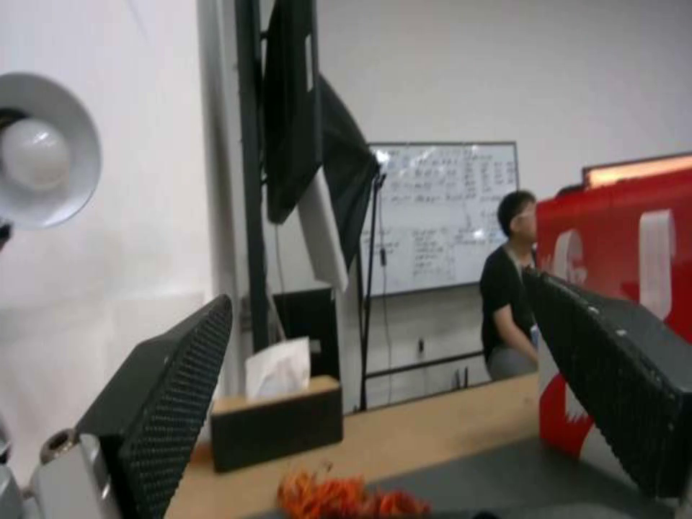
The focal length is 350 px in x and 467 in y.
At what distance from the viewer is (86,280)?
24.52 inches

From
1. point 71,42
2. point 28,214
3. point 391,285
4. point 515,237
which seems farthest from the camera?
point 391,285

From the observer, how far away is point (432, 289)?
2884 millimetres

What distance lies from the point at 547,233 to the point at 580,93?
3.68 meters

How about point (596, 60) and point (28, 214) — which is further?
point (596, 60)

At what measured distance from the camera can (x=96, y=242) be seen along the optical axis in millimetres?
628

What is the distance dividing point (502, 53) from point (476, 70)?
30.1cm

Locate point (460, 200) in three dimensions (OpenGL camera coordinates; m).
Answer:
(0.973, 0.398, -2.953)

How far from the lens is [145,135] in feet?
2.13

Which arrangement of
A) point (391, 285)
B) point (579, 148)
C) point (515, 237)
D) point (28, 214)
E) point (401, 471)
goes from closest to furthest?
point (28, 214)
point (401, 471)
point (515, 237)
point (391, 285)
point (579, 148)

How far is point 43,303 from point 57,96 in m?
0.36

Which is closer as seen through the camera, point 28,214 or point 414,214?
point 28,214

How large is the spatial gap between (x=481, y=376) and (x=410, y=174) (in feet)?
4.90

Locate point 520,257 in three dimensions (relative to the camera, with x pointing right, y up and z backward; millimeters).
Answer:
(1028, 27, -2040)

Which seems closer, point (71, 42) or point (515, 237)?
point (71, 42)

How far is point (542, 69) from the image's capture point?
3291mm

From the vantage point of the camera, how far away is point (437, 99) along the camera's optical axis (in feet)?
9.99

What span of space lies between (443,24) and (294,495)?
131.47 inches

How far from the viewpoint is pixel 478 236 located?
9.815 feet

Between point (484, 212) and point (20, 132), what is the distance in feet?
10.07

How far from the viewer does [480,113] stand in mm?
3129

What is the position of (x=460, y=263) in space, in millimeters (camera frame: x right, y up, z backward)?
(970, 2, -2944)

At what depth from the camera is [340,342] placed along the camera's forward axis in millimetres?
2864
